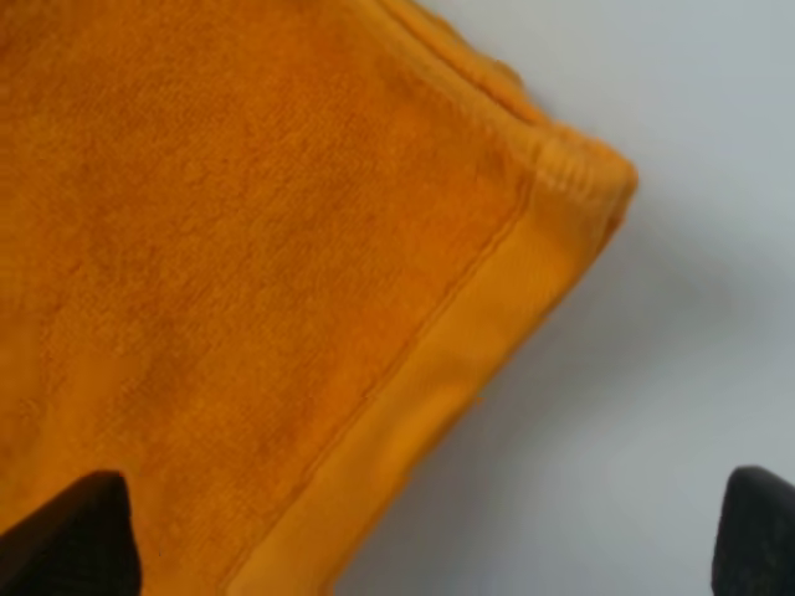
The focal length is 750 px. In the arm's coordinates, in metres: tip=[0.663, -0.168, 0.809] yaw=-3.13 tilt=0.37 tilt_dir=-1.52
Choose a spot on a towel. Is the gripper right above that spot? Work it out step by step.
Towel: at (293, 217)
Where the gripper would land: (406, 424)
Gap right in the image ≈ -0.027 m
Gap up in the image ≈ 0.047 m
Image right, in the arm's axes = (cos(yaw), sin(yaw)) = (cos(-3.13), sin(-3.13)) = (-1.000, -0.012)
Image up, in the arm's axes = (-sin(yaw), cos(yaw)) = (0.012, -1.000)
Move = gap right × image right + gap up × image up = -0.027 × (-1.000, -0.012) + 0.047 × (0.012, -1.000) = (0.028, -0.047) m
Goal = tip + move = (0.663, -0.168) + (0.028, -0.047) = (0.691, -0.215) m
Distance to move = √(0.028² + (-0.047)²) = 0.055 m
Lined up (within 0.02 m)? 0.055 ≥ 0.02, so no
